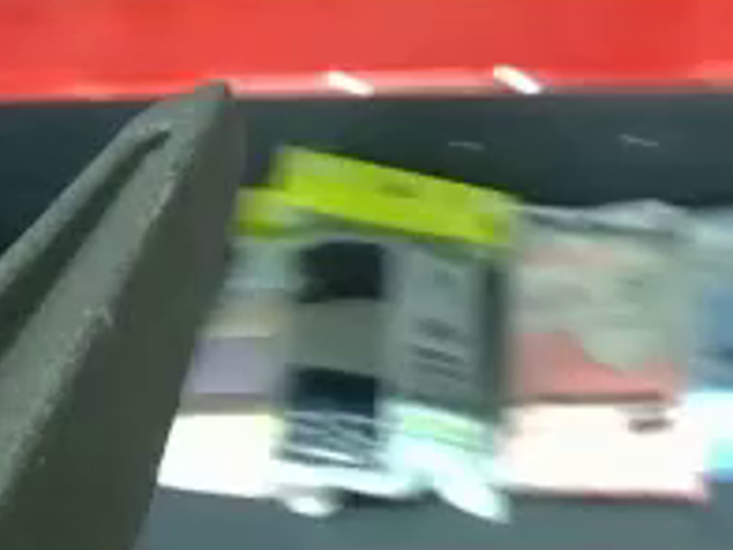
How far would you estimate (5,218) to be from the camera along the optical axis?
0.99 metres

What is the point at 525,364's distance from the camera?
2.458 feet

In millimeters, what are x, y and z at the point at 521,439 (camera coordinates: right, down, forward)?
(90, 95, 719)

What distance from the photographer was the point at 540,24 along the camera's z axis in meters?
0.39

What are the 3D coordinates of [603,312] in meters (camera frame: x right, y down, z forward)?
(0.147, 0.024, 0.759)

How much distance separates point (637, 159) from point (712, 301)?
0.13 meters

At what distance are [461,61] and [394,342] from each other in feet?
1.22

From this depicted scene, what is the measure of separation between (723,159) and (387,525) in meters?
0.33

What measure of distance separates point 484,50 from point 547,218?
447 mm

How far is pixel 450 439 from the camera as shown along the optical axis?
2.420 ft

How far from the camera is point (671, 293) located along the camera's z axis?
0.76m

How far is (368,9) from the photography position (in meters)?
0.40

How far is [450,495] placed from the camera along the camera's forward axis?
734 mm

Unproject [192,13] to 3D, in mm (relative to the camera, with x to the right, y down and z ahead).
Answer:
(-56, -87, 420)

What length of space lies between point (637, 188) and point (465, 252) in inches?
5.19

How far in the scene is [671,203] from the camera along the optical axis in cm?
84.4

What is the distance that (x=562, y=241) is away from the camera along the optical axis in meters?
0.81
